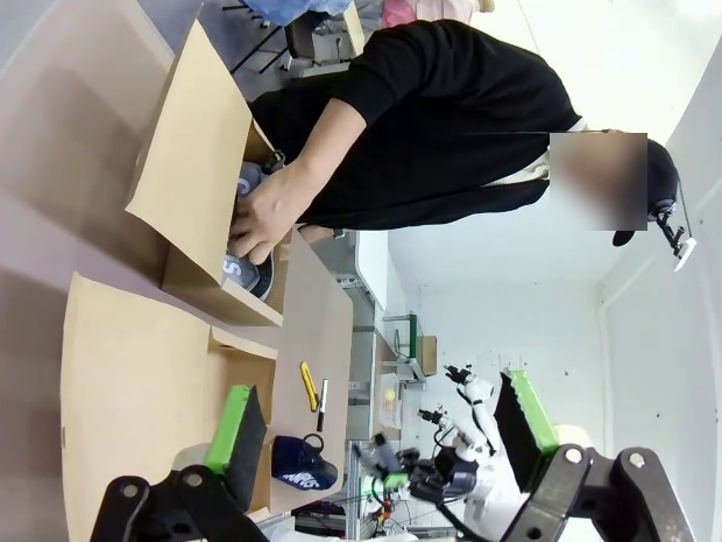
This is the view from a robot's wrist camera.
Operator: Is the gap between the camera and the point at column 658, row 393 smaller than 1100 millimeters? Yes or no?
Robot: No.
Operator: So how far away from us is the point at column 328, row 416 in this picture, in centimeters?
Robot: 104.5 centimeters.
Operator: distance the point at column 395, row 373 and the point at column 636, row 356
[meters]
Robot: 2.172 meters.
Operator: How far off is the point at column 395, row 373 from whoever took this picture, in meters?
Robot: 2.535 meters.
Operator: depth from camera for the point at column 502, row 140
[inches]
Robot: 29.4 inches.
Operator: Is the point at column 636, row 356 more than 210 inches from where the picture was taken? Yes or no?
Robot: No.
